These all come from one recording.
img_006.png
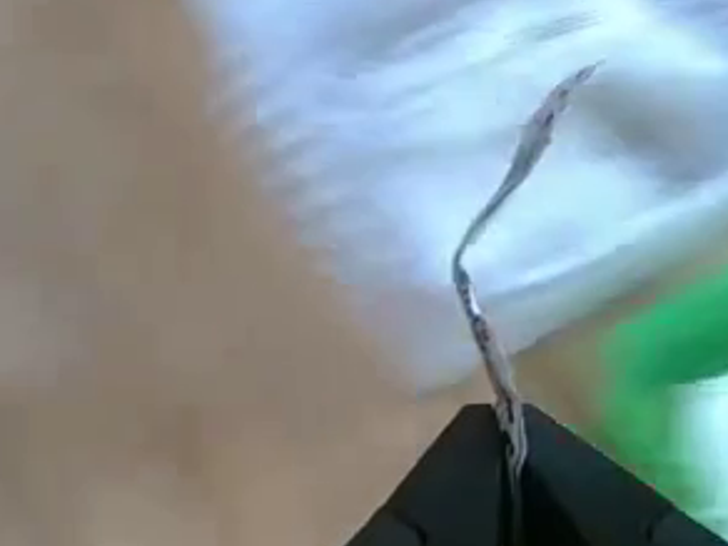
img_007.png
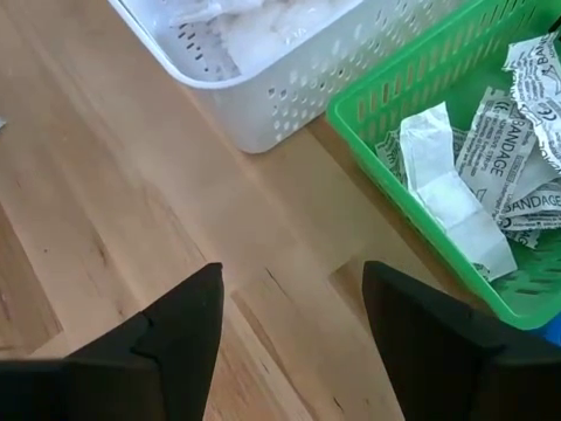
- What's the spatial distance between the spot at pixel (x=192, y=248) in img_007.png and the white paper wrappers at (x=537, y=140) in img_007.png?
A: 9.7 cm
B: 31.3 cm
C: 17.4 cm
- C
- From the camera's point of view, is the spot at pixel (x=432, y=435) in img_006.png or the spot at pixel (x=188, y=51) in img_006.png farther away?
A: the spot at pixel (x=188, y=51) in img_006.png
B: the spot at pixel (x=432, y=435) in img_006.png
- A
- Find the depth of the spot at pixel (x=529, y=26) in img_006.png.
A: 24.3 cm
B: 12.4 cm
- A
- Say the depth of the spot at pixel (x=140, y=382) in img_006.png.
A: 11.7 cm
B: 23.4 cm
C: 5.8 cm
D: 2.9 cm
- B
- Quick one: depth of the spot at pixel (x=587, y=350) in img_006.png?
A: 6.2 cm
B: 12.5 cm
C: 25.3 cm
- C
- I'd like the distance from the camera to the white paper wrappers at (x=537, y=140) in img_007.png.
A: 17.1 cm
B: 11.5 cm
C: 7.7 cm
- A
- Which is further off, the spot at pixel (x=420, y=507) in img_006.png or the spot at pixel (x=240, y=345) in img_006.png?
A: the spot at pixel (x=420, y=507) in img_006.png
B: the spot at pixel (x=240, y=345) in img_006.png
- B
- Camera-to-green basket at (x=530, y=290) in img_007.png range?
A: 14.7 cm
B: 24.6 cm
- A
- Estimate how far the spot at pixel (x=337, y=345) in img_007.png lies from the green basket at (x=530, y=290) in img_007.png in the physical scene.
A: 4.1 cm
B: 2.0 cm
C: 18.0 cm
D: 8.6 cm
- D
